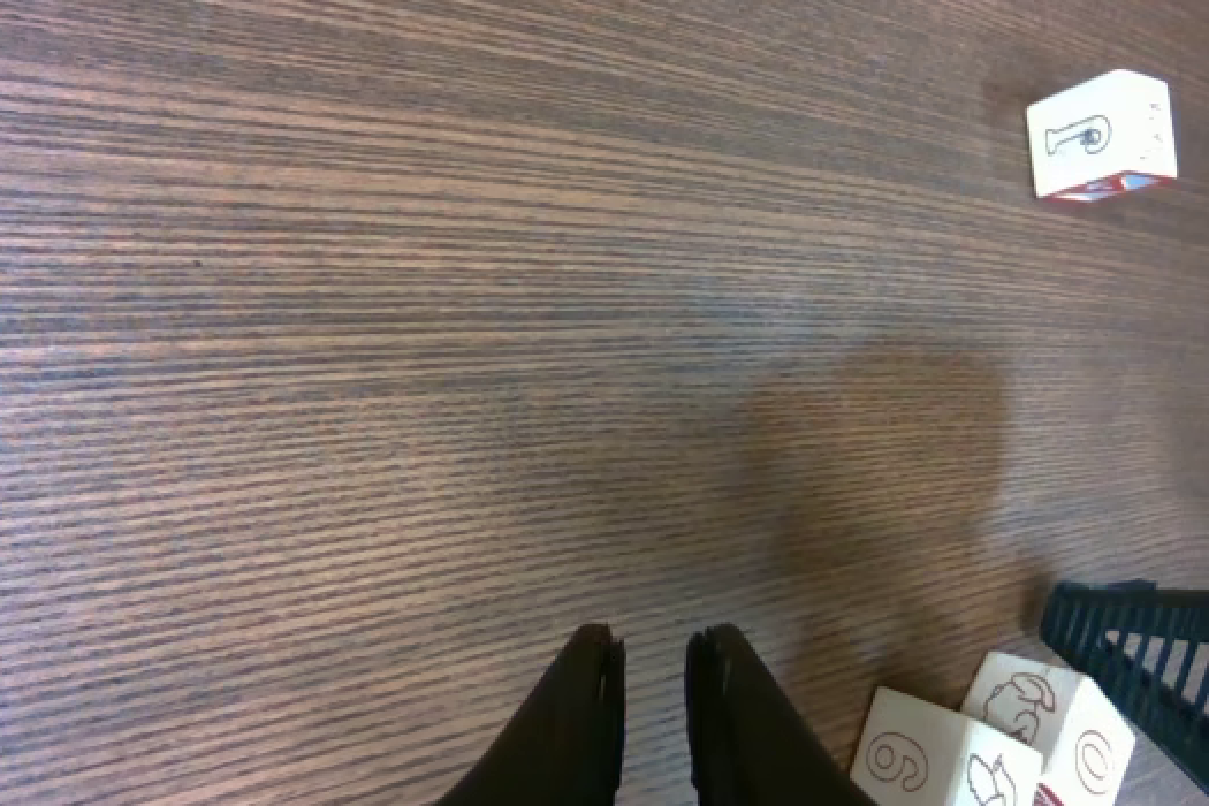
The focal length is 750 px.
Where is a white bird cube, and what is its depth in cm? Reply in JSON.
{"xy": [1104, 146], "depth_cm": 21.9}
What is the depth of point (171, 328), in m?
0.118
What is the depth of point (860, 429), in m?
0.193
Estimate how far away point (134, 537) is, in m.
0.114
